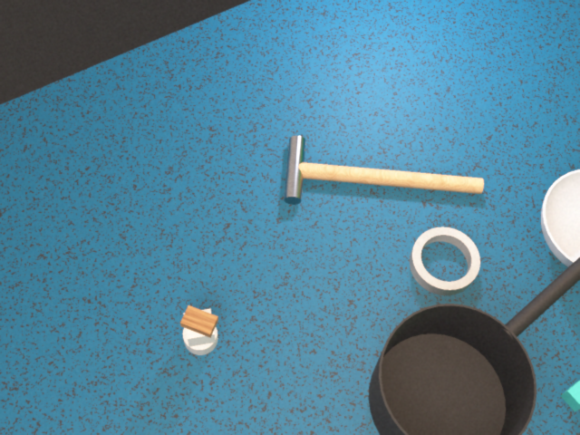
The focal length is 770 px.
| more distant of the hammer located at (364,176) / the spot at pixel (503,328) | The hammer located at (364,176) |
| measured depth of the block located at (199,321) | 40 inches |
| nearest pick (the spot at pixel (339,72), the spot at pixel (424,328)) | The spot at pixel (424,328) |
| depth at the spot at pixel (420,432) | 41 inches |
| closest to lens, the spot at pixel (546,261) or the spot at pixel (531,405) | The spot at pixel (531,405) |
